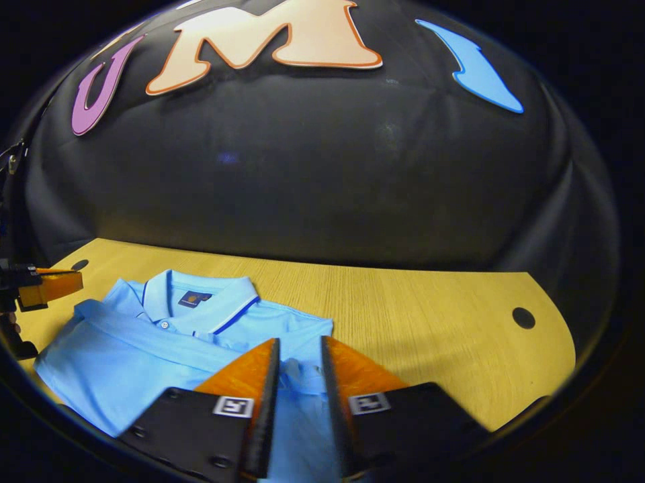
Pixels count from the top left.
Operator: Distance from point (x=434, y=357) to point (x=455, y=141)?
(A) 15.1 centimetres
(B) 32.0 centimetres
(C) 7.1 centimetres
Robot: B
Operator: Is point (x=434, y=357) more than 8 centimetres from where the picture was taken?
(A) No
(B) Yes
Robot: B
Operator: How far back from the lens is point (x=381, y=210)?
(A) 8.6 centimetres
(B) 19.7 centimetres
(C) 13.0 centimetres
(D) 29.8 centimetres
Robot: D
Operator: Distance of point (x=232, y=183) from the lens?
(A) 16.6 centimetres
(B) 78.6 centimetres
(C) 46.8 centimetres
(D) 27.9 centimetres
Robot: D
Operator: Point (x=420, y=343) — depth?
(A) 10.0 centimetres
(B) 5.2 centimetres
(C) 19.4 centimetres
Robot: C
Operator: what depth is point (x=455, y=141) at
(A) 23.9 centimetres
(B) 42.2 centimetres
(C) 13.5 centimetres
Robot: A
